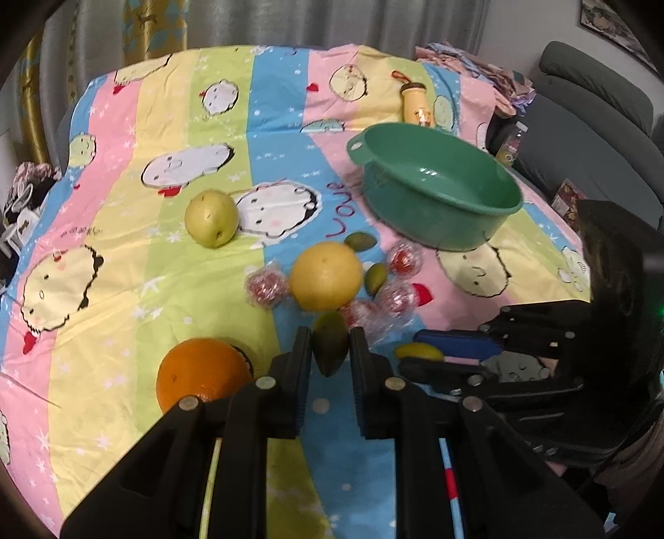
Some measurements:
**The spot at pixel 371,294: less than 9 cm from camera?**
No

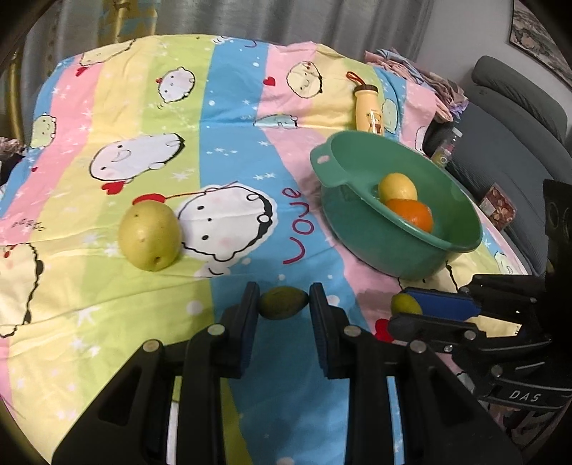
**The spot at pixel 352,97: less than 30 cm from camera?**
No

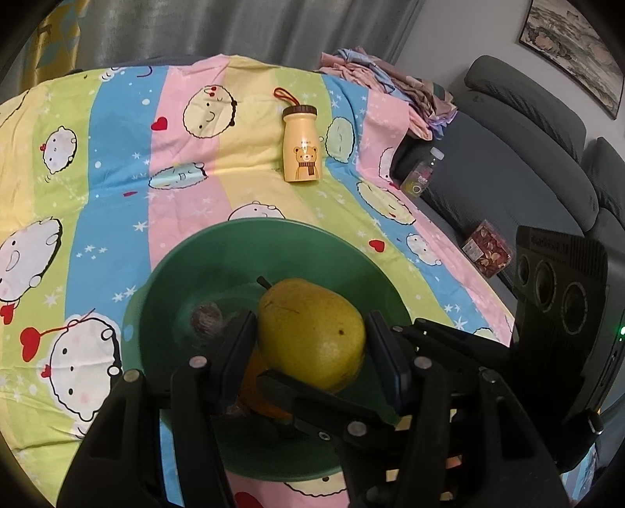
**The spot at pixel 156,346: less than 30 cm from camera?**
Yes

